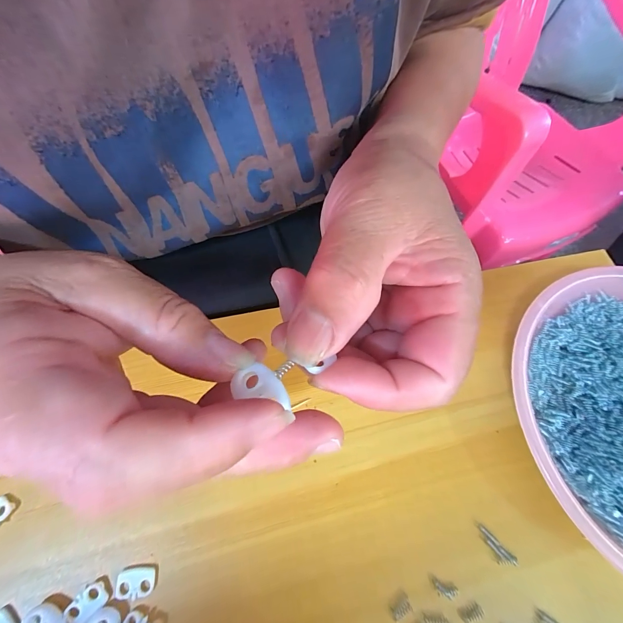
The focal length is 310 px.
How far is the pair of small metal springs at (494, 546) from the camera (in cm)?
17.5
